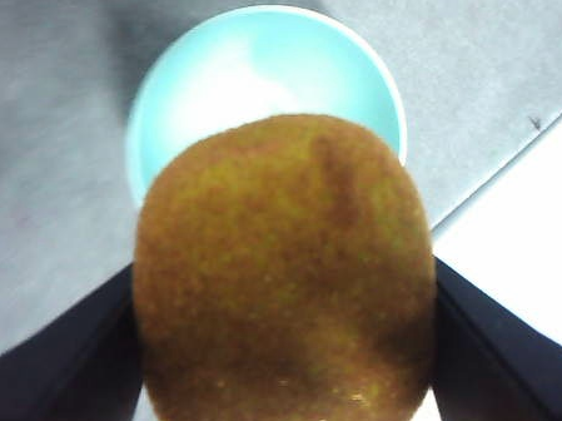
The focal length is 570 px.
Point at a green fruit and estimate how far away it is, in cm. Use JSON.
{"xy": [284, 283], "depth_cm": 8.9}
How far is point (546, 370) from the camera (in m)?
0.076
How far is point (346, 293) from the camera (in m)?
0.090
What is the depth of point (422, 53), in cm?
31.7
